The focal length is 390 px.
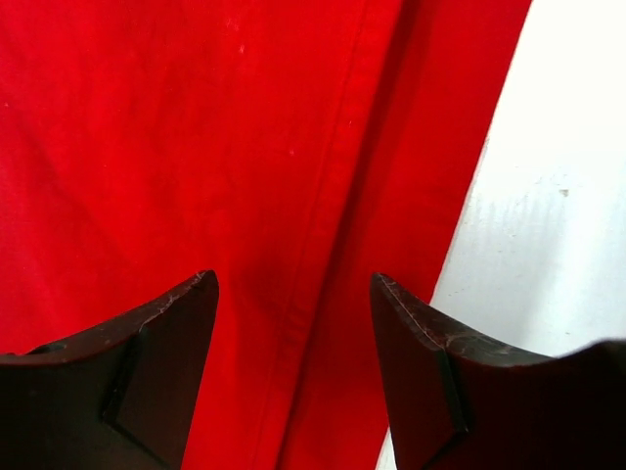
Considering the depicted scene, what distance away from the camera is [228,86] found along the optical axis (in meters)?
0.148

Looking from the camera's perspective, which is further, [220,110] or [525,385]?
[220,110]

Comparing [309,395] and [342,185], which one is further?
[309,395]

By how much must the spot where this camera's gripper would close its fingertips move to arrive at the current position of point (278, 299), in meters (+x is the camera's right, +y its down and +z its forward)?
(-0.007, 0.010, 0.019)

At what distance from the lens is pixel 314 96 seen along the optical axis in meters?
0.146

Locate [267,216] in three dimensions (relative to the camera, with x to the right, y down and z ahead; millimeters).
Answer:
(-16, -9, 158)

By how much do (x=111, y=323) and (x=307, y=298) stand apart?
0.285ft

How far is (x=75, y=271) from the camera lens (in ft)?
0.564

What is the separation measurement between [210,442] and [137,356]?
140 mm

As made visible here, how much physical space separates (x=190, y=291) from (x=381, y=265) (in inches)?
3.19

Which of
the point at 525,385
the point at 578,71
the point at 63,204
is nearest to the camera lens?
the point at 525,385

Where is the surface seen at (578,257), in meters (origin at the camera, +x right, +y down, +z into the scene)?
(0.109, 0.007, 0.152)

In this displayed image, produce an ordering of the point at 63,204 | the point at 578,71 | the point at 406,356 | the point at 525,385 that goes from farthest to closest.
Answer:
1. the point at 63,204
2. the point at 578,71
3. the point at 406,356
4. the point at 525,385

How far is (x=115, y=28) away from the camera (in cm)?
14.3

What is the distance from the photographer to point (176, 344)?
0.351 feet

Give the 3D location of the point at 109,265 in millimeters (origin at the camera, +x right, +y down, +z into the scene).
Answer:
(-87, 12, 169)

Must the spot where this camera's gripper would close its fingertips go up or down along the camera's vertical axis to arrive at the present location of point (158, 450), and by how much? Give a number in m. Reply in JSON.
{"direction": "down", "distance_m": 0.037}

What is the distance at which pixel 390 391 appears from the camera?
114 mm

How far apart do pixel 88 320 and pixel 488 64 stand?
200 millimetres

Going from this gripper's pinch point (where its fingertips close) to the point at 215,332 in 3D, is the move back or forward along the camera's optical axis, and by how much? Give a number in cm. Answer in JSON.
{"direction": "forward", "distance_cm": 2.8}

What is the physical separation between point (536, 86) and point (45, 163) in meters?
0.199

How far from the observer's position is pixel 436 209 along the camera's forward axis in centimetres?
15.5

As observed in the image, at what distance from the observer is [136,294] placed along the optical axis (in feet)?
0.563

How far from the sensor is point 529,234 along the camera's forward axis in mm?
154

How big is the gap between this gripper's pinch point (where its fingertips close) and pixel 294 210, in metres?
0.029

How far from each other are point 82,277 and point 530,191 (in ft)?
0.637
